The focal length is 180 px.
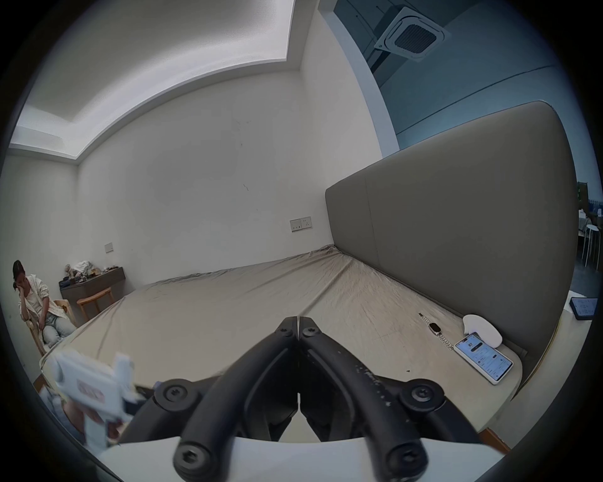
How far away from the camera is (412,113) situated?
12.616ft

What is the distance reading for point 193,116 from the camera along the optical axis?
1.23 metres

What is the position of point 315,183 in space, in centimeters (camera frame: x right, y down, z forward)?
(12.1, -49.8, 148.4)

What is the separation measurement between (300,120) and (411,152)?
51.71 inches

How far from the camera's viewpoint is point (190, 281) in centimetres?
128.3

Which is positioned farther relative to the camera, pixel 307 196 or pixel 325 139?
pixel 307 196

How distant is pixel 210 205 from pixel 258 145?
0.66 m

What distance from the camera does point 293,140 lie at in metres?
1.41

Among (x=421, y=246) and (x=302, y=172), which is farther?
(x=302, y=172)

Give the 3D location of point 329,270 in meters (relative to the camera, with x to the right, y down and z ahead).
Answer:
(0.160, 0.164, 1.010)

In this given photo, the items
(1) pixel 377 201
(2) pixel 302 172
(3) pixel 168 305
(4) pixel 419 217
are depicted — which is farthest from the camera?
(2) pixel 302 172

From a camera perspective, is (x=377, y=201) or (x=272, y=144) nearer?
(x=377, y=201)

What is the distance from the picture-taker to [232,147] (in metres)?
1.34

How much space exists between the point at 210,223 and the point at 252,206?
391 mm

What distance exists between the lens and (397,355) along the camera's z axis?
1.096 ft

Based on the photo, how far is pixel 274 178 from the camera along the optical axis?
1430mm

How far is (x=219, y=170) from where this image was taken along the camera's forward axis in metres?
1.35

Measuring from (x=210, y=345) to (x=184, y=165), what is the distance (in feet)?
4.96

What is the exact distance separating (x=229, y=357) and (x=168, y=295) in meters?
0.93

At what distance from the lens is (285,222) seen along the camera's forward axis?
1.49m

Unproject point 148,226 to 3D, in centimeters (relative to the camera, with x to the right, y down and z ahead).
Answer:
(-147.8, -14.9, 129.9)

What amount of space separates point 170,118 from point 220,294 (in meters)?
1.78

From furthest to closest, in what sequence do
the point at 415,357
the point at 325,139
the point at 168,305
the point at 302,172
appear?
the point at 302,172
the point at 325,139
the point at 168,305
the point at 415,357
